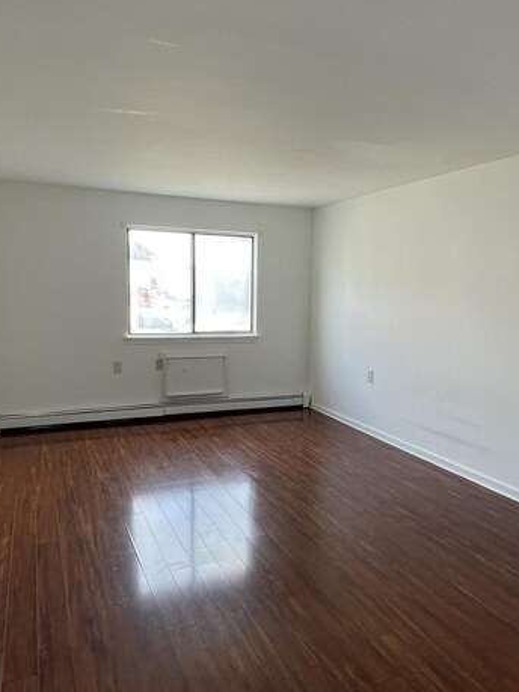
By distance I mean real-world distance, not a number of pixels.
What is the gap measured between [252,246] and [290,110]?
321cm

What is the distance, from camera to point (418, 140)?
10.8ft

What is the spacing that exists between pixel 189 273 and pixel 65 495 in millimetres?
2873

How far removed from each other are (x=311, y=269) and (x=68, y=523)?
397 cm

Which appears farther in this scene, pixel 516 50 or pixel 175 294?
pixel 175 294

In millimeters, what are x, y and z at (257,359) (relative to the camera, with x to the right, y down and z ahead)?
(-20, 158, 6093)

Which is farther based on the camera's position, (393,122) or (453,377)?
(453,377)

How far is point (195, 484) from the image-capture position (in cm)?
385

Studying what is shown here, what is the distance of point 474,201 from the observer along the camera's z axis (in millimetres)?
3913

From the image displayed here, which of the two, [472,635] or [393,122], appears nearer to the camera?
[472,635]

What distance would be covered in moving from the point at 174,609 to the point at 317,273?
4357 mm

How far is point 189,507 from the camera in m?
3.45

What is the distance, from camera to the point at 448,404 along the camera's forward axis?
4.21 metres

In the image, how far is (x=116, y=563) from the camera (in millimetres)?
2734

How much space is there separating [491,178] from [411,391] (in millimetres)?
1819

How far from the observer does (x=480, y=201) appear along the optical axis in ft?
12.7

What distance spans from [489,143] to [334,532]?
2.54 metres

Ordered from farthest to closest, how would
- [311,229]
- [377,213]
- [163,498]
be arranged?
[311,229], [377,213], [163,498]

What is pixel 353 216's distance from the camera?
5381 mm

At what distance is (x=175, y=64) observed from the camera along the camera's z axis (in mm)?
2277

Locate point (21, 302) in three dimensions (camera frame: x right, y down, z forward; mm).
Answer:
(-2229, -407, 5103)

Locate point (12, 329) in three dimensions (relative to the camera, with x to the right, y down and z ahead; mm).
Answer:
(-2307, -151, 5083)

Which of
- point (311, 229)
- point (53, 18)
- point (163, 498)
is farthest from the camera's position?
point (311, 229)
